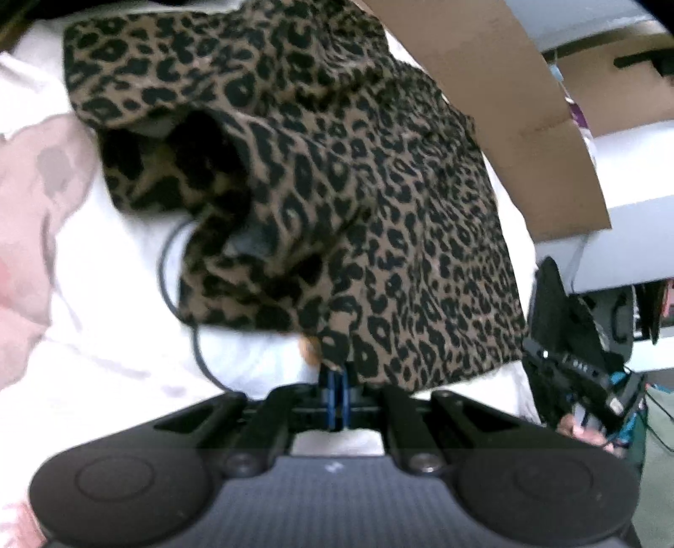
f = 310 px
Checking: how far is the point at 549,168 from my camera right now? 42.5 cm.
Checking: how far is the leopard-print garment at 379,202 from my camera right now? 23.2 cm.
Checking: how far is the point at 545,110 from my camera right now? 36.2 cm.
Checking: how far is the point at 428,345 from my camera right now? 25.3 cm.
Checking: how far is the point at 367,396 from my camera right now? 10.2 cm.
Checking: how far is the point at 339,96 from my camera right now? 23.4 cm.
